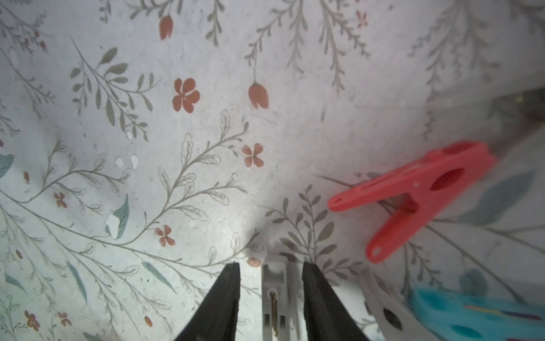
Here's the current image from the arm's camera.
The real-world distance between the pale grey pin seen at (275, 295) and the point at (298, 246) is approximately 2.3 cm.
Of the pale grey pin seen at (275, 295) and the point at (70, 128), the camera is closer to the pale grey pin seen at (275, 295).
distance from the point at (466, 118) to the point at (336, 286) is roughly 8.8 cm
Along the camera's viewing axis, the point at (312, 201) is 9.3 cm out.
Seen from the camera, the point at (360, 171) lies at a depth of 8.5 cm.
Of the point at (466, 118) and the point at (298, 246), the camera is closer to the point at (466, 118).
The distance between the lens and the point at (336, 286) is 9.8 cm.
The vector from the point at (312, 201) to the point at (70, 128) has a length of 15.5 cm.
